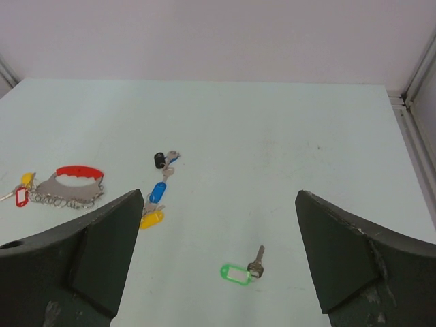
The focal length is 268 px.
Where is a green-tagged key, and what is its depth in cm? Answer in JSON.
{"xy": [236, 273], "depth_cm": 40.9}
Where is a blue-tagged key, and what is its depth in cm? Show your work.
Position in the image: (158, 191)
Edges: (152, 202), (164, 182)
Span in the image = √((164 - 152)² + (202 - 182)²) = 23 px
Real span ≈ 4.8 cm
Distance = focal length × real span / span in the image = 268 × 4.8 / 23 = 55.9 cm
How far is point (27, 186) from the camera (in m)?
0.56
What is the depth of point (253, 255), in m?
0.43
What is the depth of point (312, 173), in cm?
51.7
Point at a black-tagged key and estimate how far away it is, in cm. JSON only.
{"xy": [159, 160], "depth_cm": 56.8}
